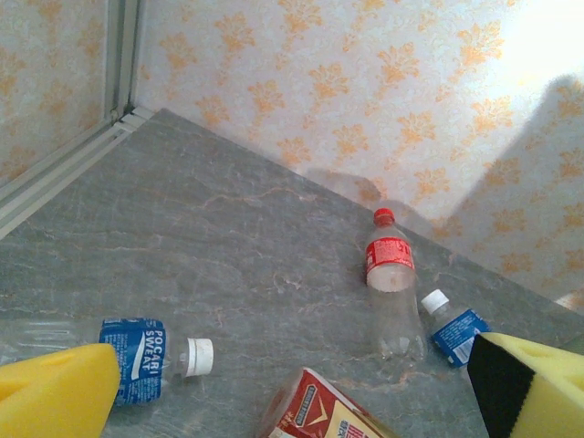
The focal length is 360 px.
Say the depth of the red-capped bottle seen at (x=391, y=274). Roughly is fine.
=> About 0.46 m
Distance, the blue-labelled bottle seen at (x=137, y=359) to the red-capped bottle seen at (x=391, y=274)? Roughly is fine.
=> About 0.31 m
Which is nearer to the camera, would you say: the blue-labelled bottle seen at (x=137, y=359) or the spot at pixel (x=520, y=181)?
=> The blue-labelled bottle seen at (x=137, y=359)
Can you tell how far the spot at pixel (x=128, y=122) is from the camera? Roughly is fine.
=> About 0.55 m
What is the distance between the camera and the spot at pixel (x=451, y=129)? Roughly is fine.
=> About 0.50 m
